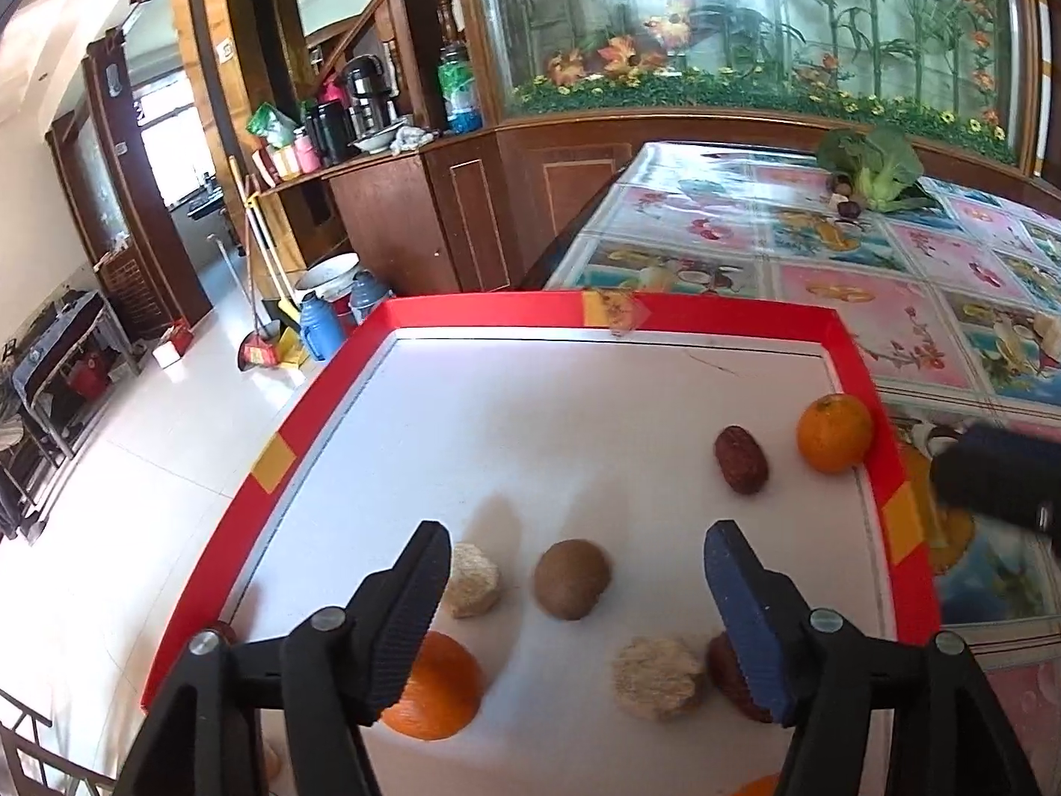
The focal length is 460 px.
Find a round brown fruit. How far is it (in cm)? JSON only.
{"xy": [573, 579], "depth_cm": 12.5}
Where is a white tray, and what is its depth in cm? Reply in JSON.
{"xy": [580, 405], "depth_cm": 20.4}
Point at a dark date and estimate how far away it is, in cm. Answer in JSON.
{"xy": [722, 667], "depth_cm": 10.7}
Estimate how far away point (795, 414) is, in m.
0.186
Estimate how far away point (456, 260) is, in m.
1.400
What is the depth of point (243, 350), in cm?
170.0
